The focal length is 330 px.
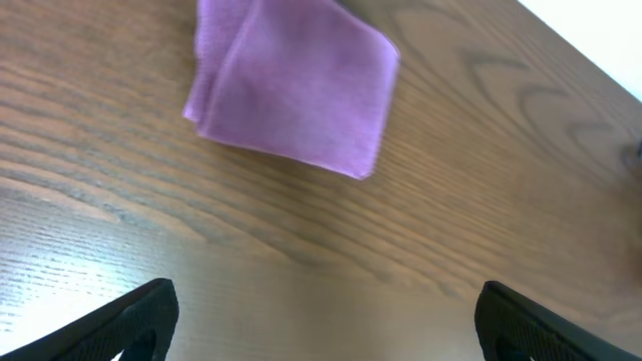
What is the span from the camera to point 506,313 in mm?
80

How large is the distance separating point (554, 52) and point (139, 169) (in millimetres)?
488

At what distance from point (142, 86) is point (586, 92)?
0.54 metres

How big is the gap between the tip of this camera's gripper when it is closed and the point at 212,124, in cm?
16.4

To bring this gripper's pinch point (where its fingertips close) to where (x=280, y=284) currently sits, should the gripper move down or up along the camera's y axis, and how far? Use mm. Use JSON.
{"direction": "down", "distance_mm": 53}

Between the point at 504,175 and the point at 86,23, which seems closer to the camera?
the point at 86,23

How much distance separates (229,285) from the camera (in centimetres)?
25.7

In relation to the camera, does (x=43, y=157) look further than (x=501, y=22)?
No

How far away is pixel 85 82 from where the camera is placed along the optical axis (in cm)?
21.3

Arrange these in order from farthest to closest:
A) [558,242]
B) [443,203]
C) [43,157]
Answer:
[558,242] > [443,203] > [43,157]

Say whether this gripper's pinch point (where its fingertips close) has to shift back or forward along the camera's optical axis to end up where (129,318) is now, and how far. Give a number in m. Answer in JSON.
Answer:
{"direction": "back", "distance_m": 0.022}

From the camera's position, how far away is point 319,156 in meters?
0.26

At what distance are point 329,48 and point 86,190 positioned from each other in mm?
197

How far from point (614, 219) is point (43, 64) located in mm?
687

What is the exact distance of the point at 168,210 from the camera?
23.7cm

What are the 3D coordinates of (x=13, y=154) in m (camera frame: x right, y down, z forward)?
(-0.192, -0.016, 0.200)

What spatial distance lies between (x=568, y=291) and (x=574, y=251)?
5.6cm

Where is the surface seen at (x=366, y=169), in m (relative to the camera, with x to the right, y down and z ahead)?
(0.037, -0.010, 0.281)

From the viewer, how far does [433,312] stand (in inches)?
13.60

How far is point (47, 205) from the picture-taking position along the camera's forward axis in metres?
0.21

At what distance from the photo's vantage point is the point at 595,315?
471 millimetres

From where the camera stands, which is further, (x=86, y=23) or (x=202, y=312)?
(x=202, y=312)

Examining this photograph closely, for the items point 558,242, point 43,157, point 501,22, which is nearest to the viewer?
point 43,157

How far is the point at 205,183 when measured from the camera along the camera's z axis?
0.809 ft

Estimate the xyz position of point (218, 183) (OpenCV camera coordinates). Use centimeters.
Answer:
(-8.1, 0.1, 25.0)

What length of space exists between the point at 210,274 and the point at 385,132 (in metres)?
0.20

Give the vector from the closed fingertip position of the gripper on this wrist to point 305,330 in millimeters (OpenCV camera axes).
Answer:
(-15, 97, 190)
